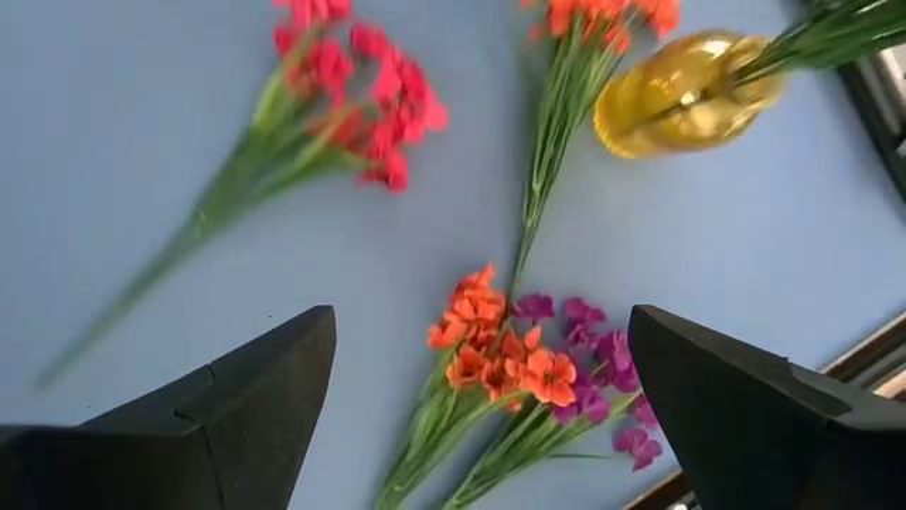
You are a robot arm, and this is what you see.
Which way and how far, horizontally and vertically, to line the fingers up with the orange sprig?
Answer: Right 0.023 m / down 0.126 m
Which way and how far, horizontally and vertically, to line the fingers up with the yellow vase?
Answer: Right 0.115 m / up 0.049 m
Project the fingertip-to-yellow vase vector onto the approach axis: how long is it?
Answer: About 0.165 m
